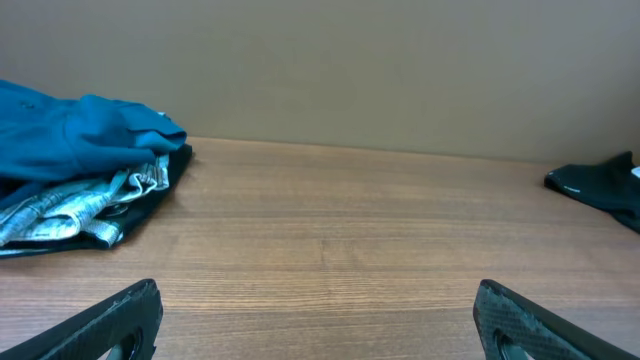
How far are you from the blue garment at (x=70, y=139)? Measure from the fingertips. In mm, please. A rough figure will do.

352 mm

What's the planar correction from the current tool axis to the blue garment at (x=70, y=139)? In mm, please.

left: 255 mm / down: 34 mm

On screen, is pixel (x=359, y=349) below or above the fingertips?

below

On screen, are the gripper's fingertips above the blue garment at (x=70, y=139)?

no

